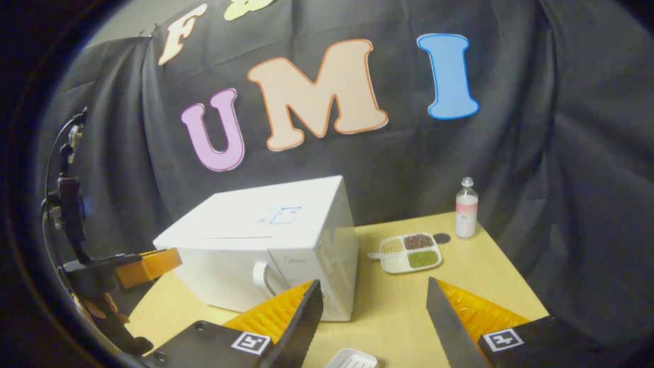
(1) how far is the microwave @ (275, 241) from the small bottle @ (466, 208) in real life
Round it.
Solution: roughly 18 inches
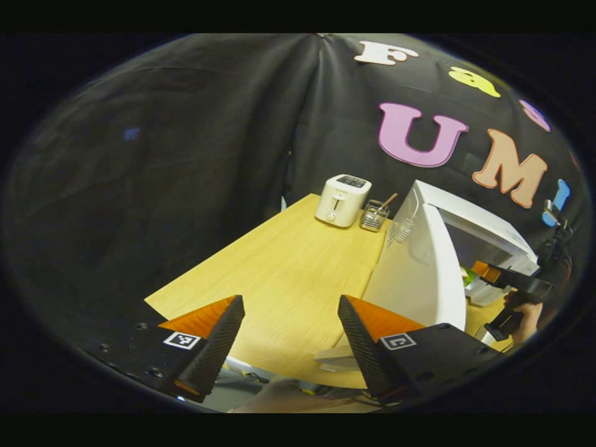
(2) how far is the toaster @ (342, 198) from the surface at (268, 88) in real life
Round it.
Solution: roughly 19 inches
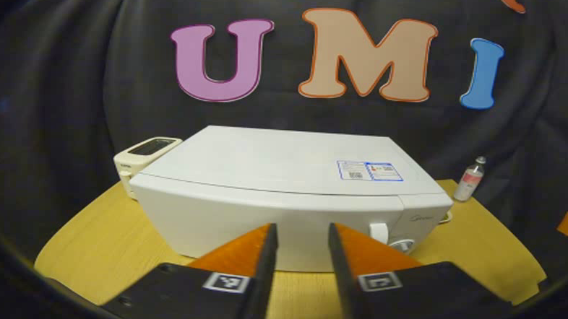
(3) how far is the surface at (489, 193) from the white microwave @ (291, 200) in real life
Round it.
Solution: roughly 33 inches
